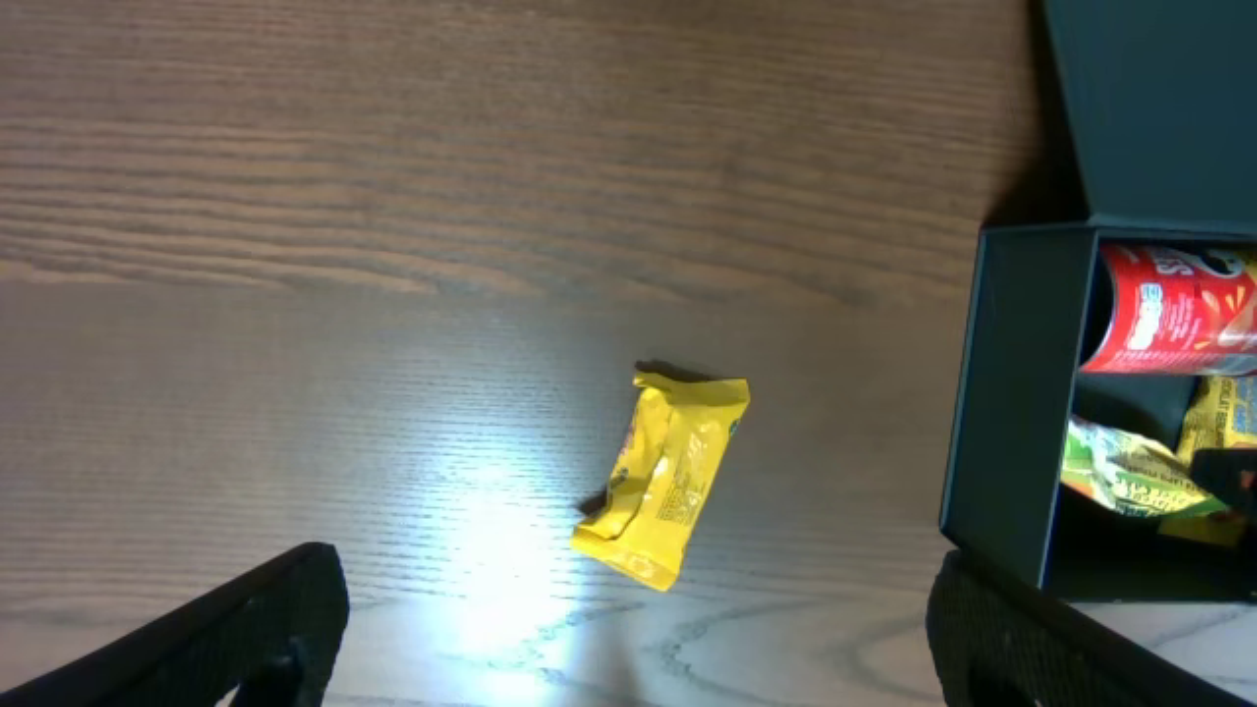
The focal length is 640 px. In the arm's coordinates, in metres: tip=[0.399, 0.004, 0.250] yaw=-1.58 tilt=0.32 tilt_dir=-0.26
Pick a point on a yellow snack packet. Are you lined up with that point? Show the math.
Yellow snack packet: pixel (635, 537)
Spot straight below the gripper: (593, 348)
Gap right in the picture: about 0.022 m
Gap up in the picture: about -0.097 m
Picture right, in the arm's axes = (cos(yaw), sin(yaw)) = (cos(-1.58), sin(-1.58)) = (-0.009, -1.000)
Picture up, in the arm's axes = (-sin(yaw), cos(yaw)) = (1.000, -0.009)
Move = gap right * picture right + gap up * picture up = 0.022 * (-0.009, -1.000) + (-0.097) * (1.000, -0.009) = (-0.097, -0.021) m
Goal = tip + move = (0.399, 0.004) + (-0.097, -0.021) = (0.302, -0.017) m
Distance to move = sqrt((-0.097)^2 + (-0.021)^2) = 0.099 m
Lined up (within 0.02 m)? 0.099 >= 0.02, so no
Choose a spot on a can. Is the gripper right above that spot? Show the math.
Can: pixel (1171, 295)
Spot straight below the gripper: (593, 348)
Gap right in the picture: about 0.268 m
Gap up in the picture: about 0.035 m
Picture right, in the arm's axes = (cos(yaw), sin(yaw)) = (cos(-1.58), sin(-1.58)) = (-0.009, -1.000)
Picture up, in the arm's axes = (-sin(yaw), cos(yaw)) = (1.000, -0.009)
Move = gap right * picture right + gap up * picture up = 0.268 * (-0.009, -1.000) + 0.035 * (1.000, -0.009) = (0.033, -0.268) m
Goal = tip + move = (0.399, 0.004) + (0.033, -0.268) = (0.432, -0.264) m
Distance to move = sqrt(0.033^2 + (-0.268)^2) = 0.270 m
Lined up (within 0.02 m)? 0.270 >= 0.02, so no
